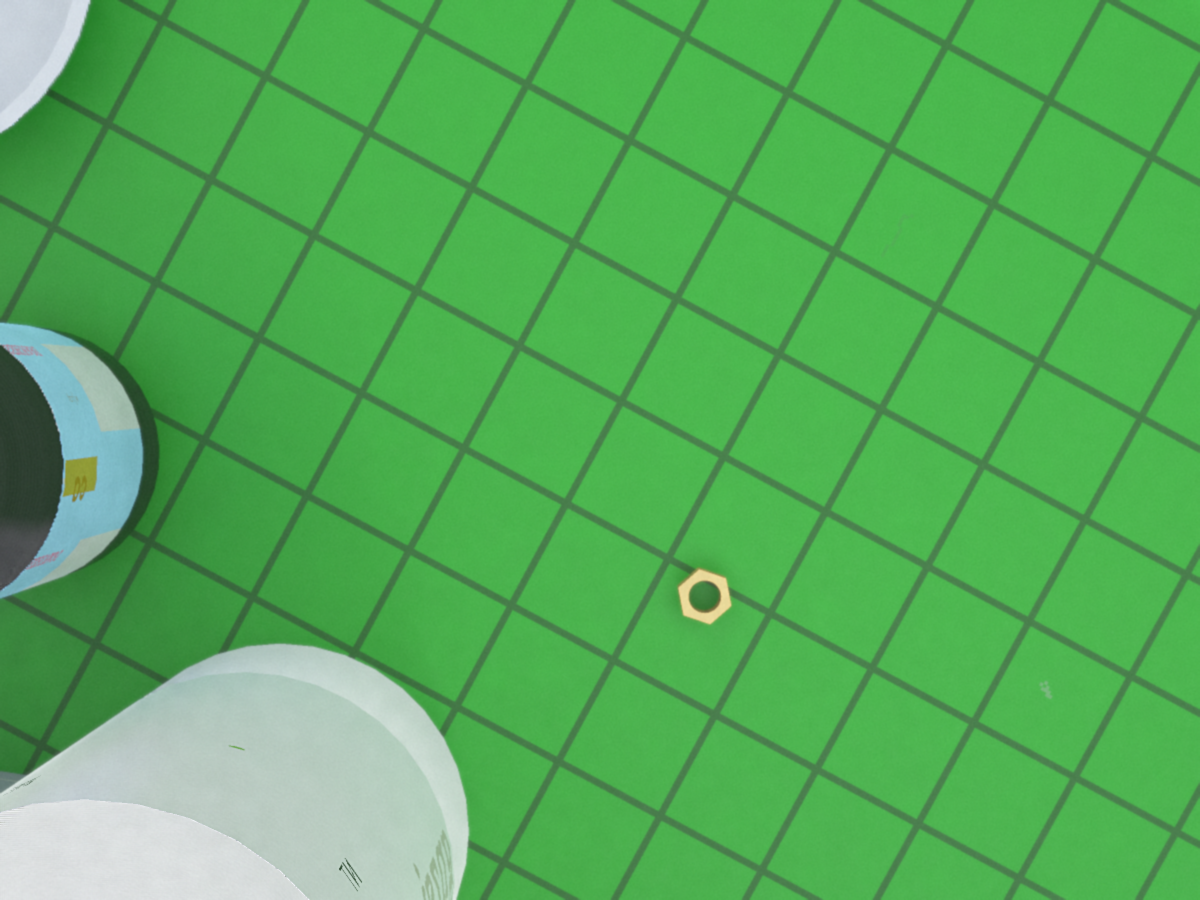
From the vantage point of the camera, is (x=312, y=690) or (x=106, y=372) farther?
(x=106, y=372)

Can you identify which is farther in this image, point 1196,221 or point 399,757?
point 1196,221

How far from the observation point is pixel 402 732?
0.364 meters

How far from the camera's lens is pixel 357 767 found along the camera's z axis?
1.038ft

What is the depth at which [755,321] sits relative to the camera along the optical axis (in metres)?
0.393

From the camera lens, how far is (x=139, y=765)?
0.268 m

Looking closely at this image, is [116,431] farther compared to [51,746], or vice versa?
[51,746]

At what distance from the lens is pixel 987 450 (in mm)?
394

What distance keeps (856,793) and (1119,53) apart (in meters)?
0.158

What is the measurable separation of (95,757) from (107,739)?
0.061 ft

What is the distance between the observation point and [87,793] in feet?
0.817

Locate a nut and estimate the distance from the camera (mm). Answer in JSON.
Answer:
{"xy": [711, 612], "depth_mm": 390}

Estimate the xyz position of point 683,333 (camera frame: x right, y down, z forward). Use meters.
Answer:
(0.017, -0.023, 0.393)

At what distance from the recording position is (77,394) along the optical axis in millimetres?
343

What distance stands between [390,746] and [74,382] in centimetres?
8.5

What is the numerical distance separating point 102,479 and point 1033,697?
188mm

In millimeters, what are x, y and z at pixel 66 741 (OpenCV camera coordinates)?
(-108, 59, 396)

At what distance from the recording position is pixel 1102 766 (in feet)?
1.299
